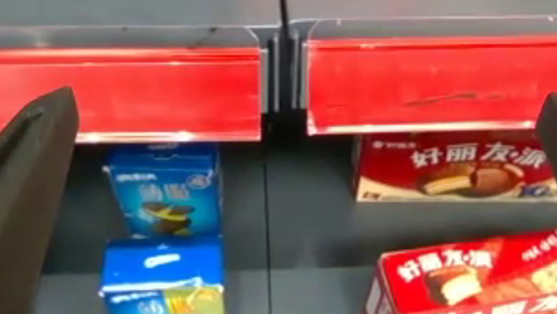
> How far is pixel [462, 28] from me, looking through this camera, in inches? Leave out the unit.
9.9
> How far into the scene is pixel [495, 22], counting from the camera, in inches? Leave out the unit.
9.9
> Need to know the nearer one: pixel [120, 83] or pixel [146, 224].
pixel [120, 83]
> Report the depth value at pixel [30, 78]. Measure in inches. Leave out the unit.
9.6
